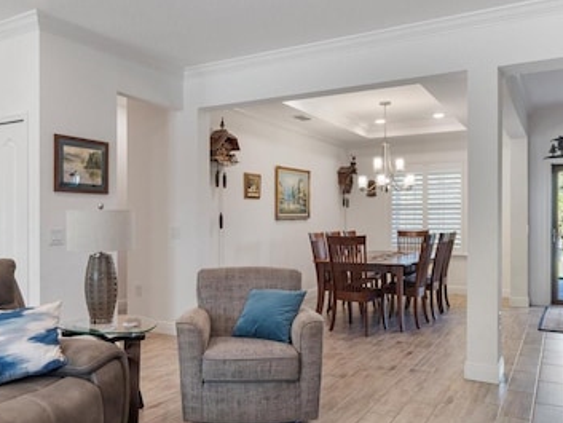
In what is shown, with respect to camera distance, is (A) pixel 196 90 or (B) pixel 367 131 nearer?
(A) pixel 196 90

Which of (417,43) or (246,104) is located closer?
(417,43)

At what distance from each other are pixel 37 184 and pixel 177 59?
5.91ft

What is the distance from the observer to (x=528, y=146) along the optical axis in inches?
290

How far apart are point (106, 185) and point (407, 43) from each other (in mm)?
2664

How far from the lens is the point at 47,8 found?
11.9 ft

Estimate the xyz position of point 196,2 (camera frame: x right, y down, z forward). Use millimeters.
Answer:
(-574, -1405, 3606)

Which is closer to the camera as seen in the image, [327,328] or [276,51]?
[276,51]

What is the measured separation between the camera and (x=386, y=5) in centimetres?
374

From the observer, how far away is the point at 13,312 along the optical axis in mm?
2534

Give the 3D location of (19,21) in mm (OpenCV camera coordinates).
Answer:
(-1892, -1370, 3805)

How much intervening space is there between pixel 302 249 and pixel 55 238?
4558 millimetres

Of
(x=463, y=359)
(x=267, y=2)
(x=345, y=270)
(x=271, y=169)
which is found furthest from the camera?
(x=271, y=169)

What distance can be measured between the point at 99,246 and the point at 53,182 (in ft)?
3.97

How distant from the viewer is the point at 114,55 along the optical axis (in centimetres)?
451

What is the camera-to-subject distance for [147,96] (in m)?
4.86

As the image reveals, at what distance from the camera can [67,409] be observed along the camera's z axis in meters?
2.23

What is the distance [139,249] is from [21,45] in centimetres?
239

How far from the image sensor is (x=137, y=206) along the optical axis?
5626mm

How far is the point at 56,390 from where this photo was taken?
7.45 ft

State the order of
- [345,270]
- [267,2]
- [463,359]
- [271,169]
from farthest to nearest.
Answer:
1. [271,169]
2. [345,270]
3. [463,359]
4. [267,2]

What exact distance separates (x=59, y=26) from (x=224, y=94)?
1.62 m

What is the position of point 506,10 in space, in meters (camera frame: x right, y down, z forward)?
(1.55, -1.39, 3.81)
